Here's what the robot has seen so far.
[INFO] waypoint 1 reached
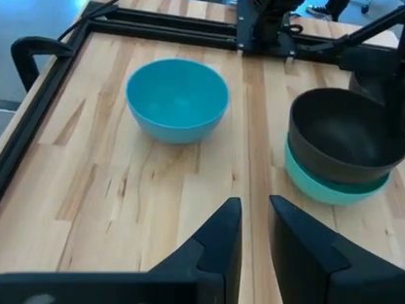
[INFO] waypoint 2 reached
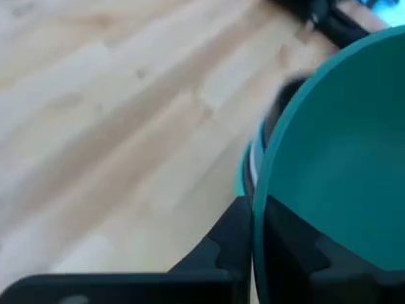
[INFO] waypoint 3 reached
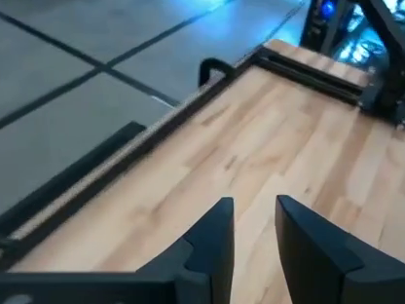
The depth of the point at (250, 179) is 607 mm.
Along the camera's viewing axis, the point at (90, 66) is 2409 mm out.
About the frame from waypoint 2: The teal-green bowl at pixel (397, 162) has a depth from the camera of 140 mm.
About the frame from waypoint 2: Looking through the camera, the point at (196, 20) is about 486 mm away.
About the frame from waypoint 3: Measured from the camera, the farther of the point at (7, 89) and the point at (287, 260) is the point at (7, 89).
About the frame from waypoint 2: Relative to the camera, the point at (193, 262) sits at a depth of 62 mm.
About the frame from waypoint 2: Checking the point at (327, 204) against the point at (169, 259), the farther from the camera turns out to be the point at (169, 259).
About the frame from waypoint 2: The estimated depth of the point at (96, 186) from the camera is 323 mm.
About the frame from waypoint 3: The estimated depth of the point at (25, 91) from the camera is 2173 mm.
